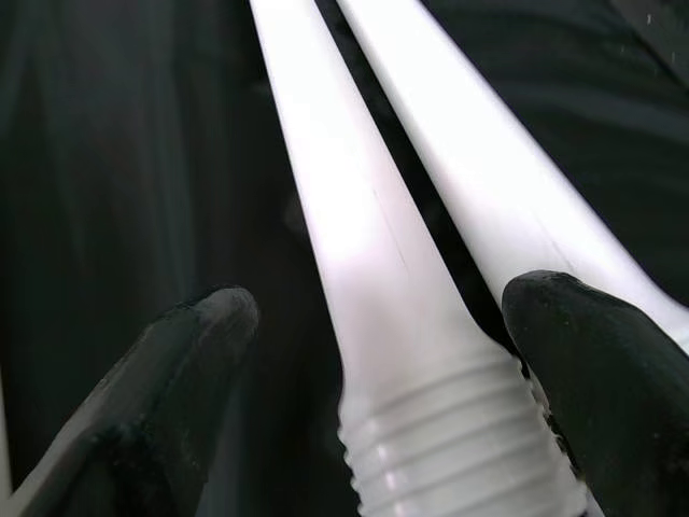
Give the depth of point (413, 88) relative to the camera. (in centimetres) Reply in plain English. Depth: 17.5 cm.
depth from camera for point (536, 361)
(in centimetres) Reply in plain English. The camera is 8.8 cm from point (536, 361).
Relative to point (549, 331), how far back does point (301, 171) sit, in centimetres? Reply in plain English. The gap is 7.7 cm.
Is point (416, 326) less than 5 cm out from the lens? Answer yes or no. no
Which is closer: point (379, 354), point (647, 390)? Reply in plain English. Looks like point (647, 390).
